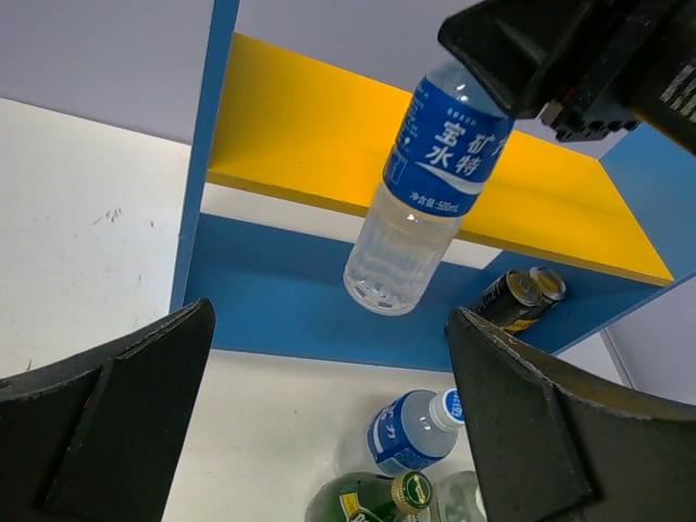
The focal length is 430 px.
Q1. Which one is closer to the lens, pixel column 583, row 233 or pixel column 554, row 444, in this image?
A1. pixel column 554, row 444

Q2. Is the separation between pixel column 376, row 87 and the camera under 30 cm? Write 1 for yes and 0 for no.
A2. 0

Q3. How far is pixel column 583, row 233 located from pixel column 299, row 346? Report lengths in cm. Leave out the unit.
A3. 34.8

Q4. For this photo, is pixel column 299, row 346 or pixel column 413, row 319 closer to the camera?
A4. pixel column 299, row 346

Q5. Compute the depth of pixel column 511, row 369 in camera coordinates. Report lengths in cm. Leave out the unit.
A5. 9.1

